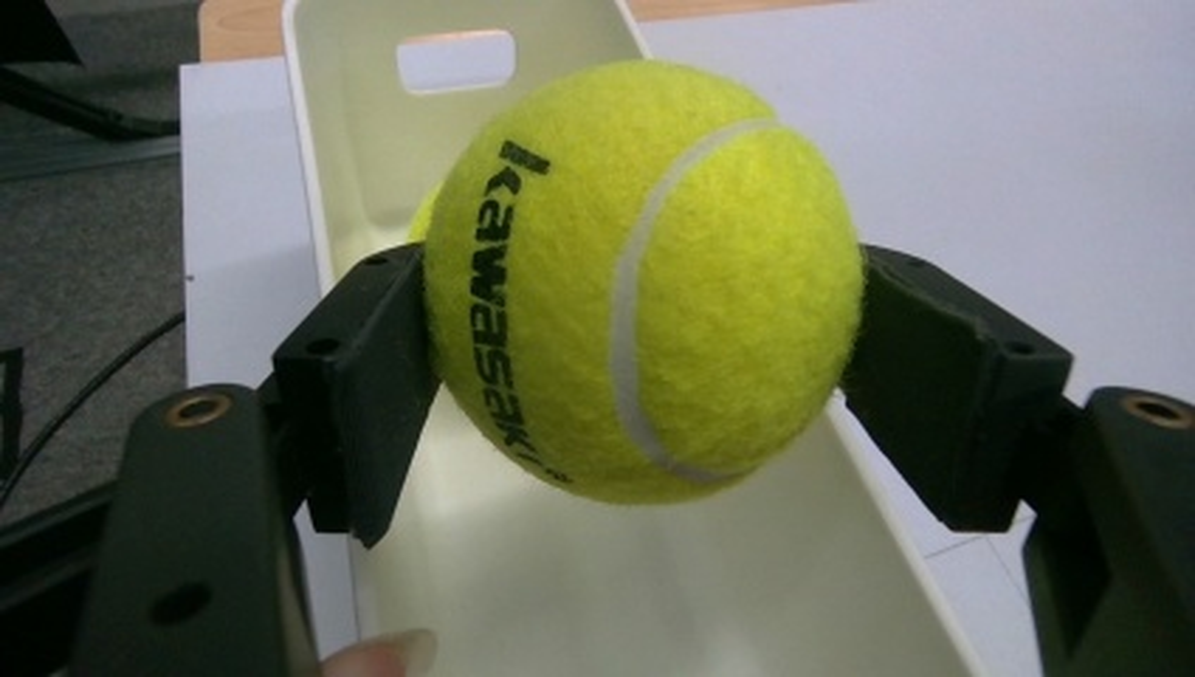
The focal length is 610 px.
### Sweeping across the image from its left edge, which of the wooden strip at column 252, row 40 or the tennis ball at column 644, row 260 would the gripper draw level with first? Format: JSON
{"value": "the wooden strip"}

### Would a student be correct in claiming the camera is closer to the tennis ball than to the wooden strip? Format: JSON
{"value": "yes"}

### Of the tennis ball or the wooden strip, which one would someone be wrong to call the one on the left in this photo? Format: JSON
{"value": "the tennis ball"}

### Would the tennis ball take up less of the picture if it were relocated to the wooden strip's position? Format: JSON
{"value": "yes"}

